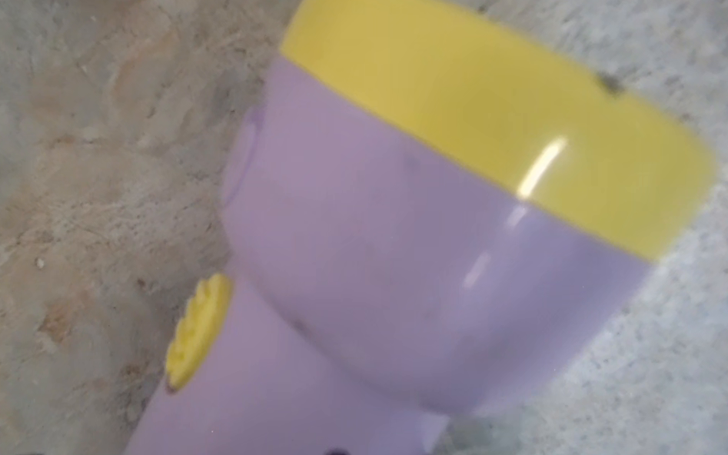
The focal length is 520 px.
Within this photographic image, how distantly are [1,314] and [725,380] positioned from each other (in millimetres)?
130

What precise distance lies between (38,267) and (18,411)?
0.106ft

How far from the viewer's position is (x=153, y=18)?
0.082 metres

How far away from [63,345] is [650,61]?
112 millimetres

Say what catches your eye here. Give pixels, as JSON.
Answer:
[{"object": "purple flashlight", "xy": [367, 301]}]

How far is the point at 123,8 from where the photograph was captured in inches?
3.18

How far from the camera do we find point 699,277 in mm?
98

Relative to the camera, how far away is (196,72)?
0.084 m

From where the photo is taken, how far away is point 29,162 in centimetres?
8.7

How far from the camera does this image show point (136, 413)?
0.329 feet

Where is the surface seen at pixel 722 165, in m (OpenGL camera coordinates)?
(0.050, 0.009, -0.094)

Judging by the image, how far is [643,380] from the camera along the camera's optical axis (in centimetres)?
10.2

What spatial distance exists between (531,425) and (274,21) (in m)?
0.079

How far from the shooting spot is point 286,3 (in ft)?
0.270

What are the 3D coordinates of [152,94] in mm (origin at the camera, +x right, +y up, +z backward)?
(-38, 22, -85)
